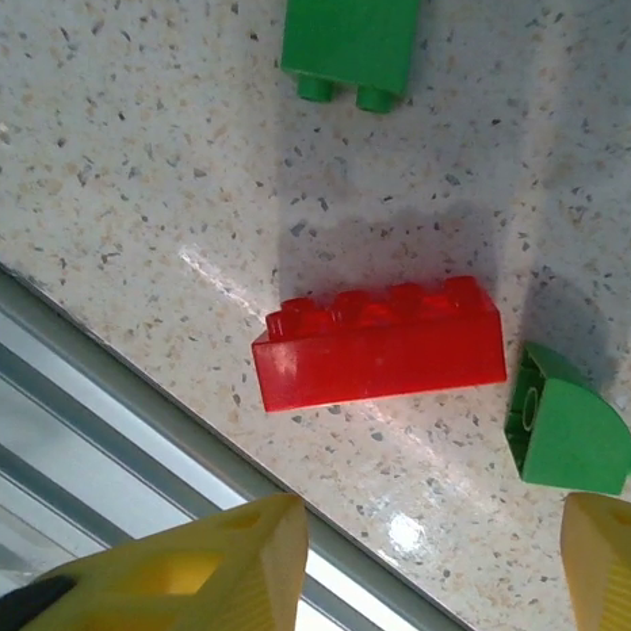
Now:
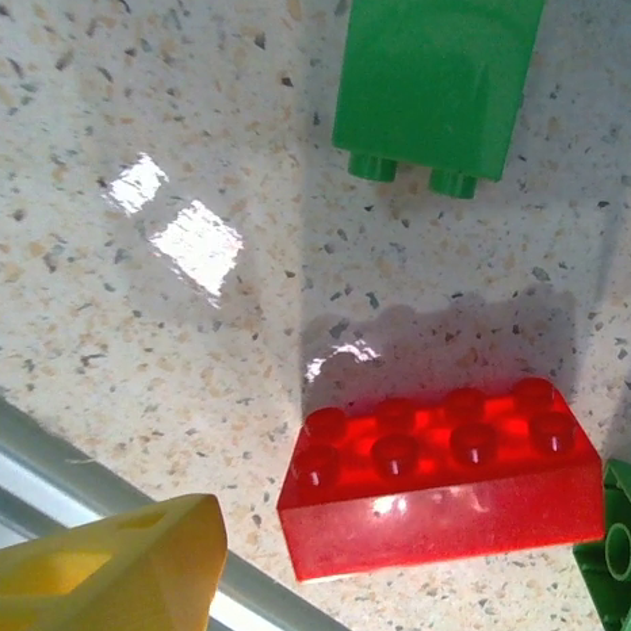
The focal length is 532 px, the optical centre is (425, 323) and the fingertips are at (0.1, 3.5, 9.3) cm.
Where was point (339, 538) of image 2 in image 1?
[297, 374]
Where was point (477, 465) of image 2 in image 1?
[404, 318]
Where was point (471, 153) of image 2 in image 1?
[381, 72]
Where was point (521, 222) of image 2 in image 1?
[434, 138]
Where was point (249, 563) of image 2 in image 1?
[231, 441]
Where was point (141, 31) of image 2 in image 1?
[151, 4]
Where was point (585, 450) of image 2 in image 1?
[491, 310]
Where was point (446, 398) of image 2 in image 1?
[386, 287]
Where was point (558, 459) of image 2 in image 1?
[466, 313]
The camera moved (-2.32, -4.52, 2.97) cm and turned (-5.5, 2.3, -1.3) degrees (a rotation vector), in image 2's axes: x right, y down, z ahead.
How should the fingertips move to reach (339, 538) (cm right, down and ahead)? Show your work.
Same point in image 1: (297, 374)
Lens distortion: small
Corrected for the turn = (297, 374) rotated by (5.5, -2.3, 1.3) degrees = (274, 320)
Shift in y = 320 - 538 = -218 px
Pixels from centre = 320 - 323 = -3 px
Depth = (focal length × move down - pixels from centre × move ahead) / shift = (532 × (-4.52) - (-3) × 2.97) / (-218) = (-2404.64 - (-8.91)) / (-218) = -2395.73 / (-218) = 11.0 cm
Right of the camera = (x - centre x) × depth / focal length = (339 - 425) × 11.0 / 532 = -1.8 cm
Down from the camera = (y - centre y) × depth / focal length = (538 - 323) × 11.0 / 532 = 4.4 cm
From the fingertips = (right, down, depth) - fingertips = (-1.8, 4.4, 11.0) - (0.1, 3.5, 9.3) = (-1.9, 0.9, 1.7) cm
Would the fingertips close on that exact spot? maybe
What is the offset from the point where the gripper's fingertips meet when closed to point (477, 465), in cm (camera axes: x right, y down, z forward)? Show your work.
Same point in image 1: (404, 318)
Lens distortion: small
Corrected for the turn = (404, 318) rotated by (5.5, -2.3, 1.3) degrees = (383, 266)
Shift in y = 266 - 465 = -199 px
Pixels from centre = 266 - 323 = -57 px
Depth = (focal length × move down - pixels from centre × move ahead) / shift = (532 × (-4.52) - (-57) × 2.97) / (-199) = (-2404.64 - (-169.29)) / (-199) = -2235.35 / (-199) = 11.2 cm
Right of the camera = (x - centre x) × depth / focal length = (477 - 425) × 11.2 / 532 = 1.1 cm
Down from the camera = (y - centre y) × depth / focal length = (465 - 323) × 11.2 / 532 = 3.0 cm
From the fingertips = (right, down, depth) - fingertips = (1.1, 3.0, 11.2) - (0.1, 3.5, 9.3) = (1.0, -0.5, 1.9) cm
Would the fingertips close on that exact spot? no
